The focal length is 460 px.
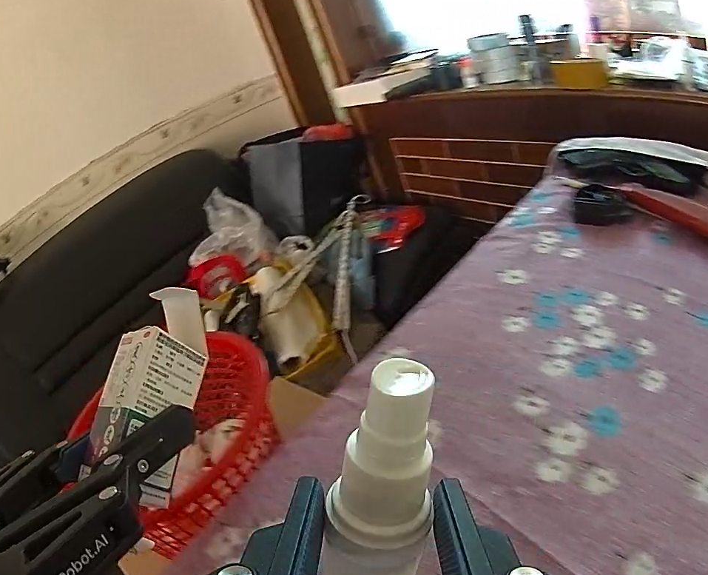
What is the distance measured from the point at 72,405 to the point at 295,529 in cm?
110.4

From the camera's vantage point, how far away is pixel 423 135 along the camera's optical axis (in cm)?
107.2

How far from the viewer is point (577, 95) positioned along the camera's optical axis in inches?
28.05

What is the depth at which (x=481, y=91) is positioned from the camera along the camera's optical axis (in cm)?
86.9

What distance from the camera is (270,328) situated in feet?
2.78

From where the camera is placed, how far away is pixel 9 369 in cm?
87.4

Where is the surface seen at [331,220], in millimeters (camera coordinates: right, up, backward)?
(-63, 186, -1244)

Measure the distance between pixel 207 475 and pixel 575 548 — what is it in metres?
0.22

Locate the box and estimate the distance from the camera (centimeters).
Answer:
[146,396], 18.2 centimeters

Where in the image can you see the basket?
(227,440)

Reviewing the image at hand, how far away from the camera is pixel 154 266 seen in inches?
44.79

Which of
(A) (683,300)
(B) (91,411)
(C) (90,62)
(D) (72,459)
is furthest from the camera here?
(C) (90,62)

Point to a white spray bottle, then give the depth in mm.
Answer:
(379,499), 94 mm

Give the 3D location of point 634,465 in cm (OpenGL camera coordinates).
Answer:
(15.9, -9.4, -20.6)

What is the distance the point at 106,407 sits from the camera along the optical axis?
181mm

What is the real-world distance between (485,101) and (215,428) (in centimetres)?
81.5

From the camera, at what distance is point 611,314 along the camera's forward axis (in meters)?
0.32

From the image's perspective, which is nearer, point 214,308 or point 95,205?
point 214,308

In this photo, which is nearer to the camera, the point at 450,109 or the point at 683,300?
the point at 683,300

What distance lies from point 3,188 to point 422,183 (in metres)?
1.21

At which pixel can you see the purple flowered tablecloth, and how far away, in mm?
(678,381), 242 mm

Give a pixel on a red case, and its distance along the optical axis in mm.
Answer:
(686, 214), 368 mm
